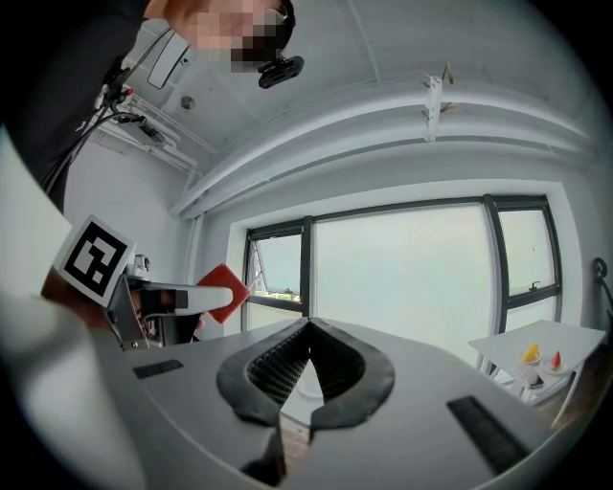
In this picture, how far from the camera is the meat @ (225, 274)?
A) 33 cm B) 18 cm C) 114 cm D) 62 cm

B) 18 cm

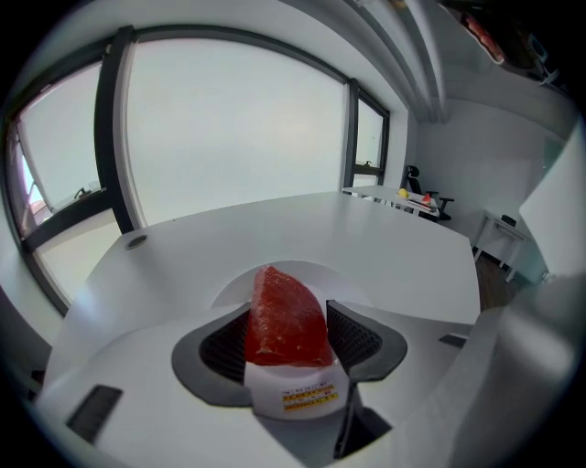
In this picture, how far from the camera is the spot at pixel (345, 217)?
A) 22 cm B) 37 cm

B) 37 cm

